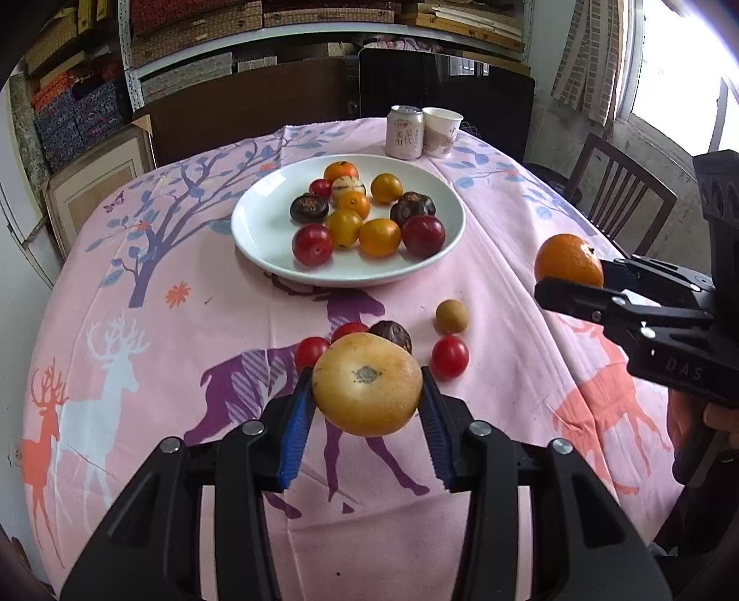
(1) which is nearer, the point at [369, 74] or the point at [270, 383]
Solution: the point at [270, 383]
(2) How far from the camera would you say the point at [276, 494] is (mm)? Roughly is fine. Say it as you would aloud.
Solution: one hundred fifty-one millimetres
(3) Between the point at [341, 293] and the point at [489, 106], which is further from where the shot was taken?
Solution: the point at [489, 106]
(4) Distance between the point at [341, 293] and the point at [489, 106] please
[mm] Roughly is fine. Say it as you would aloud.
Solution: one thousand three hundred eighty-one millimetres
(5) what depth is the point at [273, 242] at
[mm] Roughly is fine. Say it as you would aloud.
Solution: two hundred eighty-six millimetres
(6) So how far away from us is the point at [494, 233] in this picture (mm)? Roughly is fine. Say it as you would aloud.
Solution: three hundred twenty-three millimetres
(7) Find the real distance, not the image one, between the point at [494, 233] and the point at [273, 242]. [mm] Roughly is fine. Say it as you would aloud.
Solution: two hundred sixty-two millimetres
